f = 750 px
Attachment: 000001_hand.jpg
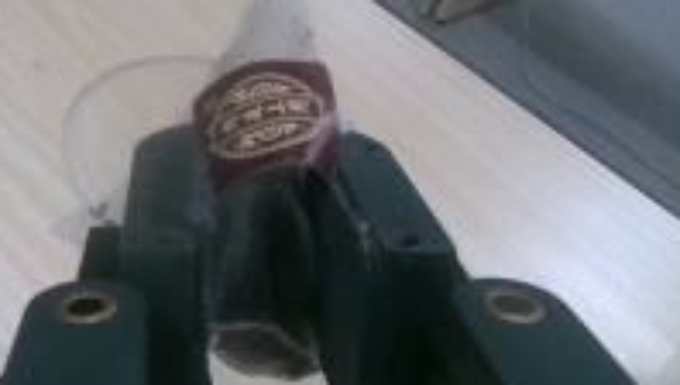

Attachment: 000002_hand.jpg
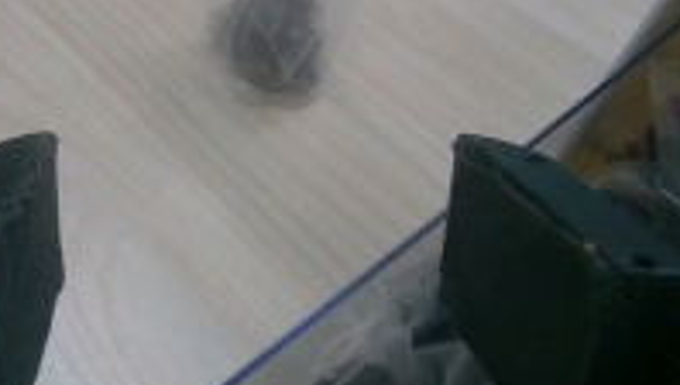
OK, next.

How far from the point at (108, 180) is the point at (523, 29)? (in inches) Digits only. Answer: 7.8
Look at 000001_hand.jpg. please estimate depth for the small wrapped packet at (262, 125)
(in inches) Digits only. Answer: 3.8
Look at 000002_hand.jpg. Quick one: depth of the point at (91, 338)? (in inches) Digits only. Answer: 7.5
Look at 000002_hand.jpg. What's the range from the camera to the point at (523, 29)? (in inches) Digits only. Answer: 13.3
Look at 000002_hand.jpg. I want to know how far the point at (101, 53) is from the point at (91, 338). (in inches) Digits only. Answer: 4.6
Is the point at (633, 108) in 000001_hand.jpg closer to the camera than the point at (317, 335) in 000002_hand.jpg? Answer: no
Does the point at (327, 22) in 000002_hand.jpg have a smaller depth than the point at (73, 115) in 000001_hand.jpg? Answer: yes
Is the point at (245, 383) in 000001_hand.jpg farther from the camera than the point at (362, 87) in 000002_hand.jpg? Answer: no
